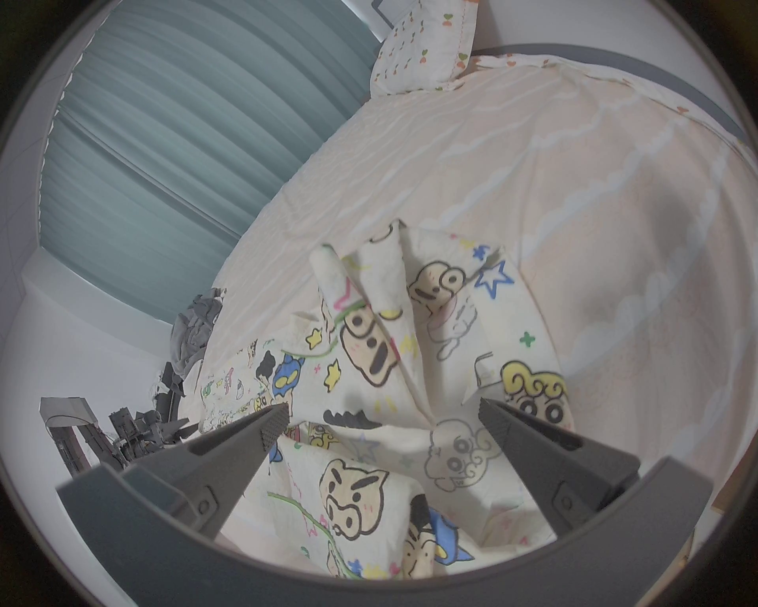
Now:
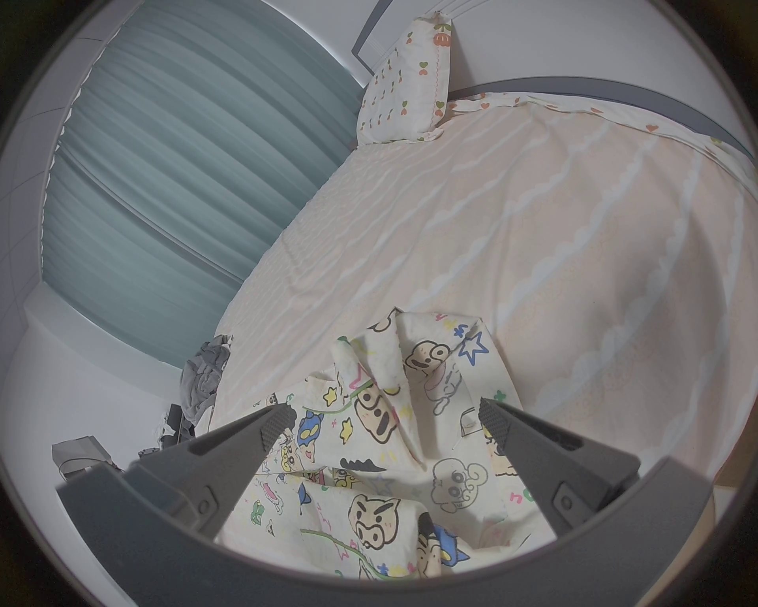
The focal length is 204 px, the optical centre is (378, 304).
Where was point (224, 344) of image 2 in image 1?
[217, 297]
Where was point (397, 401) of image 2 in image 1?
[397, 330]
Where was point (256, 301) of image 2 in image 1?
[251, 252]
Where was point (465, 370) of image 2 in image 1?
[482, 305]
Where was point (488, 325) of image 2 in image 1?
[512, 255]
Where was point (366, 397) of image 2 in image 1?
[356, 322]
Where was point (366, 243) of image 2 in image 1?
[370, 181]
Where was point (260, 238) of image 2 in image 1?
[261, 191]
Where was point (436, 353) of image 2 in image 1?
[447, 280]
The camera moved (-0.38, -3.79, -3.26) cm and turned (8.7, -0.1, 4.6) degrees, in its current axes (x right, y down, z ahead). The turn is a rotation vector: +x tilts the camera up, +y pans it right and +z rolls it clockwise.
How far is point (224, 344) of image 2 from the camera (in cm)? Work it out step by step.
Match in image 1: (217, 297)
Lens distortion: too large to triangulate
Estimated depth ≈ 74.1 cm
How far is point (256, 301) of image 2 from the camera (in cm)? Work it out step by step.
Match in image 1: (251, 252)
Lens distortion: too large to triangulate
Estimated depth ≈ 74.4 cm
